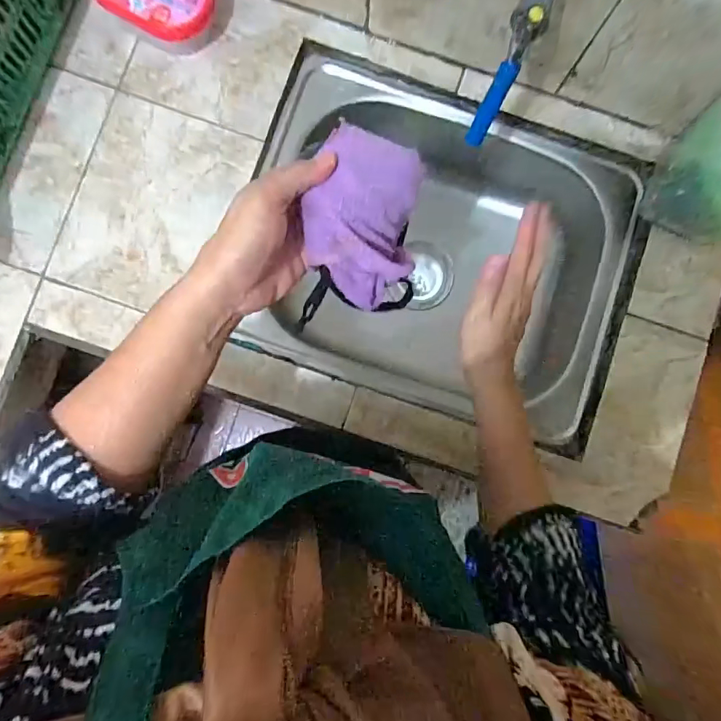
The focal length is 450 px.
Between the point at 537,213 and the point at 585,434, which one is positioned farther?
the point at 585,434

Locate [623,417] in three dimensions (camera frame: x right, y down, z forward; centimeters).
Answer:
(32.3, 7.0, 55.8)

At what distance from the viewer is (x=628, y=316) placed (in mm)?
564

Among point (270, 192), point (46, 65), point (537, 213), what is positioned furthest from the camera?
point (46, 65)

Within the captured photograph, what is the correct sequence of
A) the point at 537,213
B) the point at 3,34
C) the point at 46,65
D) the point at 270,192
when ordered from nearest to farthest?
the point at 270,192 < the point at 537,213 < the point at 3,34 < the point at 46,65

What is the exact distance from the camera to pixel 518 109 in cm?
58.5

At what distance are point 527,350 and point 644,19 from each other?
14.70 inches

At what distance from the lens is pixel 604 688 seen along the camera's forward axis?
0.895 feet

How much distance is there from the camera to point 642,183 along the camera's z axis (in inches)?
22.00

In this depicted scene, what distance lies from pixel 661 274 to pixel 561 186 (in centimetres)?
17.4

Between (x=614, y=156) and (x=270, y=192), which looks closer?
(x=270, y=192)

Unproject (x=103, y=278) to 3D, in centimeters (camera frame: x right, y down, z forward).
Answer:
(-31.1, -9.9, 55.0)

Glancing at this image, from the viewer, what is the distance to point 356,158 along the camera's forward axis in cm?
31.3

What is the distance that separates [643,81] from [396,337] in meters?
0.441

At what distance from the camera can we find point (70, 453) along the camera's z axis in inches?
11.41

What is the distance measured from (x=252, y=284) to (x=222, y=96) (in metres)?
0.395

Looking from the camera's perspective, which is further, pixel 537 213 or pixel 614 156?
pixel 614 156

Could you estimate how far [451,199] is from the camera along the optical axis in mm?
700

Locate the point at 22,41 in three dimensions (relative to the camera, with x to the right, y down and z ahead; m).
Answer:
(-0.392, -0.370, 0.527)

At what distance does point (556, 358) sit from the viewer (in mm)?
599

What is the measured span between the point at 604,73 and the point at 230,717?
2.183 feet

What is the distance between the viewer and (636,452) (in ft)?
1.821

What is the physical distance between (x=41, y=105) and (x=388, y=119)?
0.439 meters
